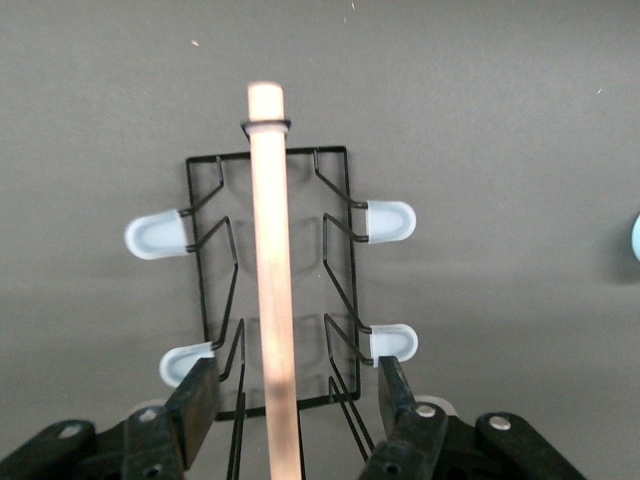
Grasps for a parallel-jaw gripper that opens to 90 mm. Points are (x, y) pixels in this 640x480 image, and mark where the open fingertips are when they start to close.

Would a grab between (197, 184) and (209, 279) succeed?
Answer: No

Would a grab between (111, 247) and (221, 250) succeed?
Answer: Yes

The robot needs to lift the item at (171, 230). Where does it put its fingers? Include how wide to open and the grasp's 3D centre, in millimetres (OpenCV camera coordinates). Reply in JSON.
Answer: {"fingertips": [[152, 202], [183, 266]], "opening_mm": 51, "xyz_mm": [-111, -7, 277]}

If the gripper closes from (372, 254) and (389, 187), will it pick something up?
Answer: Yes

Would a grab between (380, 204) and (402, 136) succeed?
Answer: No

